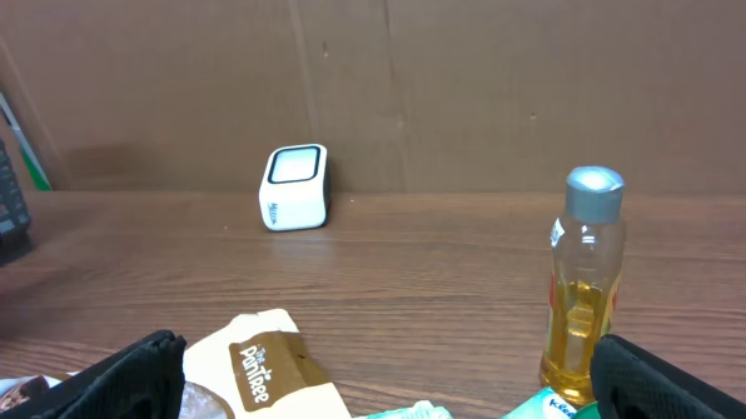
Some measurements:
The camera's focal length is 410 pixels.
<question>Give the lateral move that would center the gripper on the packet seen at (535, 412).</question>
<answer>Right by 3.3 inches.</answer>
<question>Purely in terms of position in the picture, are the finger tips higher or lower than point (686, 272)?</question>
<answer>Lower.</answer>
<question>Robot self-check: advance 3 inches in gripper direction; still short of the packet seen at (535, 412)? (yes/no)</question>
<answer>Yes.</answer>
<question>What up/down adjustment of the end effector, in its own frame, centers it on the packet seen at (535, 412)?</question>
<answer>Down by 5.9 inches.</answer>
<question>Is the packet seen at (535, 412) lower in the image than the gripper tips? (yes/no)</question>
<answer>Yes.</answer>
